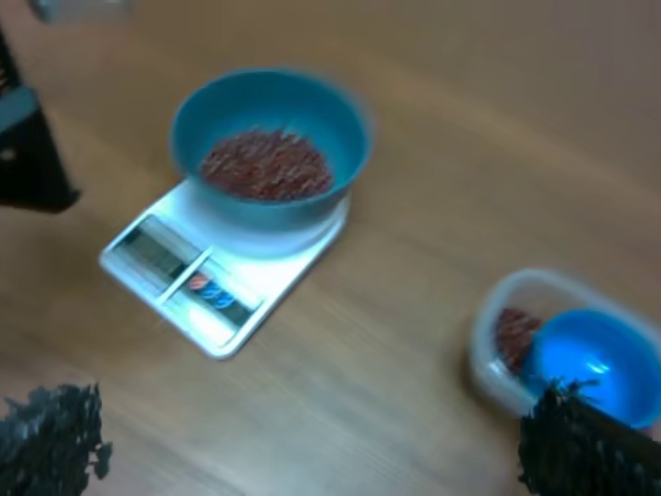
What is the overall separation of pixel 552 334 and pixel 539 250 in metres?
0.156

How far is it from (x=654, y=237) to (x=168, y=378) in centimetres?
53.4

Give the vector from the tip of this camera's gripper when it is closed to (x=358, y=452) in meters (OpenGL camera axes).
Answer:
(0.024, -0.123, -0.249)

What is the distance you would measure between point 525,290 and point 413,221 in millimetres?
144

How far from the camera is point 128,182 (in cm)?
46.1

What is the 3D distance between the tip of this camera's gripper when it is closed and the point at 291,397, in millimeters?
281

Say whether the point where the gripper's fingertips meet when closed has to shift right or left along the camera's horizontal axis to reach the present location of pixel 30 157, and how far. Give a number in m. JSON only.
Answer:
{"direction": "left", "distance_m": 0.138}

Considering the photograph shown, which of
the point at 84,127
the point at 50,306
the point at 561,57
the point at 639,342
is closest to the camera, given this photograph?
the point at 639,342

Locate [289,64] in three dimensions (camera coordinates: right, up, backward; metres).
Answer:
(-0.056, 0.253, -0.611)

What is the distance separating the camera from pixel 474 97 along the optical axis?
616 mm

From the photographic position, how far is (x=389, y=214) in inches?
18.90

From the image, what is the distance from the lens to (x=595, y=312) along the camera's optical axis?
347 millimetres

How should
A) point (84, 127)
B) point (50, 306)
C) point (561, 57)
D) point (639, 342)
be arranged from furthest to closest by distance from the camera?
point (561, 57) → point (84, 127) → point (50, 306) → point (639, 342)

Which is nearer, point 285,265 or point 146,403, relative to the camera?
point 146,403

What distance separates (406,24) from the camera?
665 millimetres

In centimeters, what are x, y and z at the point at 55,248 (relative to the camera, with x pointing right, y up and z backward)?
(-25.7, -0.1, -40.8)

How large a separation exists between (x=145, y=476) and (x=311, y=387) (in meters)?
0.138

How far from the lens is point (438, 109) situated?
23.30 inches

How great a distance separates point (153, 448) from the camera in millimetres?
327

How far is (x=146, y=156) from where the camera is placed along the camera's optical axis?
48.5 centimetres

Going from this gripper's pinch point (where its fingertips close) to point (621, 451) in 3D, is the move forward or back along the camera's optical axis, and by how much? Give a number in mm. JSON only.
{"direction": "back", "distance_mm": 25}

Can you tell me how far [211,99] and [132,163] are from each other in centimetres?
13.1

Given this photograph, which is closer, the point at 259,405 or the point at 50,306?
the point at 259,405

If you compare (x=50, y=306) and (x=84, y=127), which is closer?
(x=50, y=306)

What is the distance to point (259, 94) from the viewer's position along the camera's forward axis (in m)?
0.437

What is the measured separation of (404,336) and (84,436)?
33.9 centimetres

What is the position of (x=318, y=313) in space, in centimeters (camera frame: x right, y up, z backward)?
(-1.1, -5.9, -40.5)
